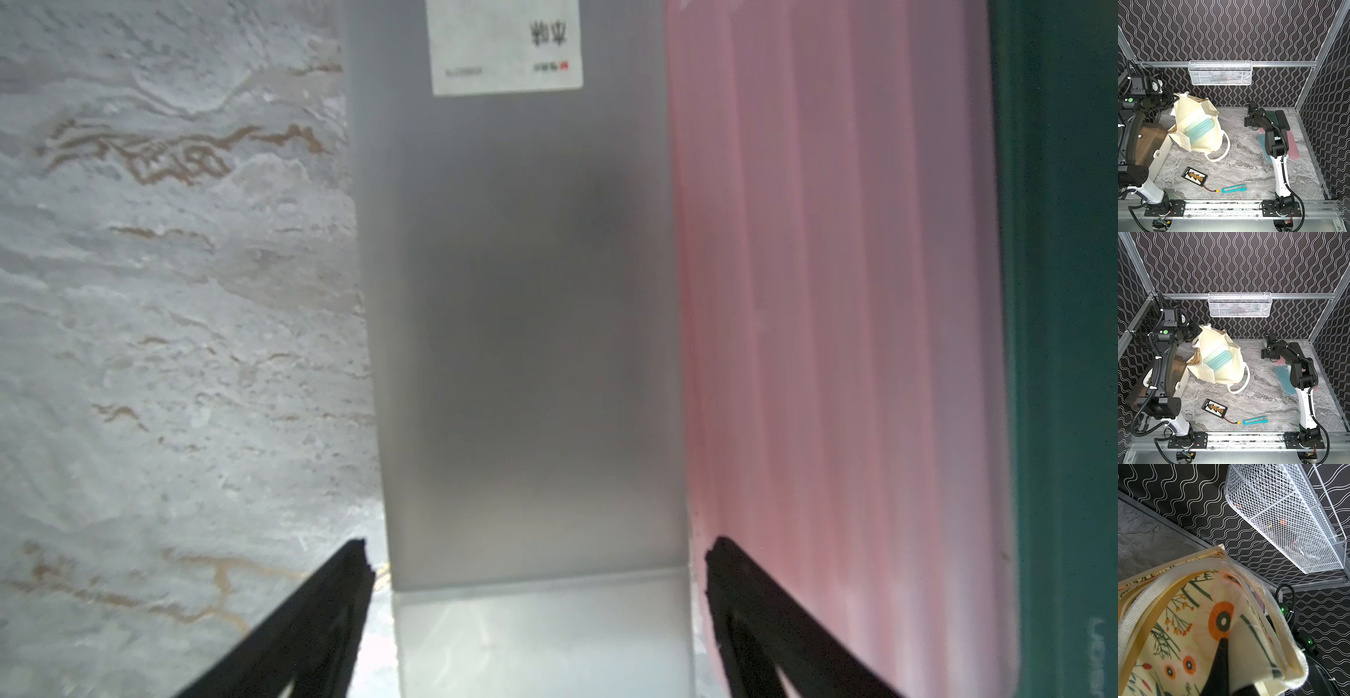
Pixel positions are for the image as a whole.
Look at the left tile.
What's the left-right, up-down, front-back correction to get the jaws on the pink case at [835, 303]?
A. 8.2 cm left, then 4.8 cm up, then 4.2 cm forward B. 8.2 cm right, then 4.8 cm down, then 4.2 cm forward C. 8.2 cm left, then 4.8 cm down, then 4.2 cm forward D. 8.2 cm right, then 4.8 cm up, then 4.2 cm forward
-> D
